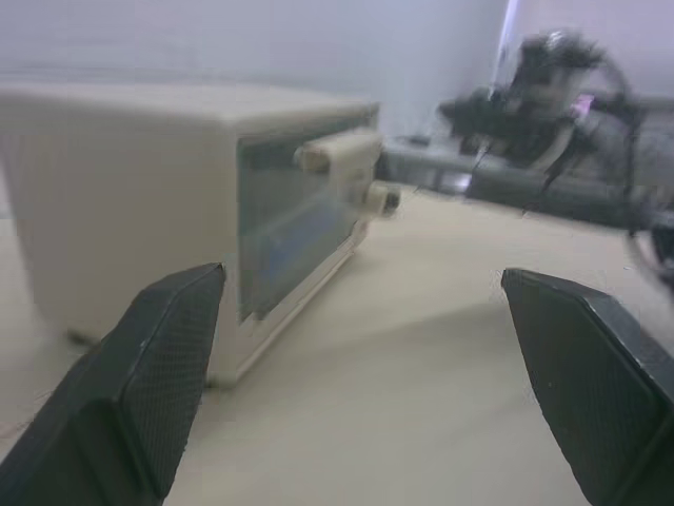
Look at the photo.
Estimate how far from the lens pixel (x=329, y=300) is. Answer: Estimated at 400 mm.
Which has the larger depth value, pixel (x=326, y=135) or pixel (x=103, y=344)? Answer: I'd go with pixel (x=326, y=135).
From where this photo was taken, how far away is pixel (x=205, y=202)? Answer: 199 mm, roughly.
